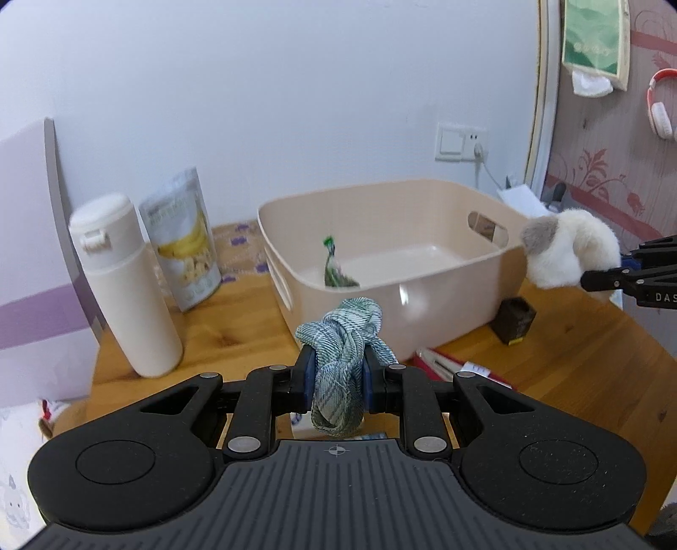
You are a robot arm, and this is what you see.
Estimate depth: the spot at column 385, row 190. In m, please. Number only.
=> 0.418
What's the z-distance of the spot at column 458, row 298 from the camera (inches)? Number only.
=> 10.4
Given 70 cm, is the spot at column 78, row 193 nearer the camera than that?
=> yes
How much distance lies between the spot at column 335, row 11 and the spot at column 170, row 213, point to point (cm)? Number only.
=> 47.4
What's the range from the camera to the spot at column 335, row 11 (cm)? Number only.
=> 43.4
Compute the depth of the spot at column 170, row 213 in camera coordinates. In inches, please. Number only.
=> 12.9
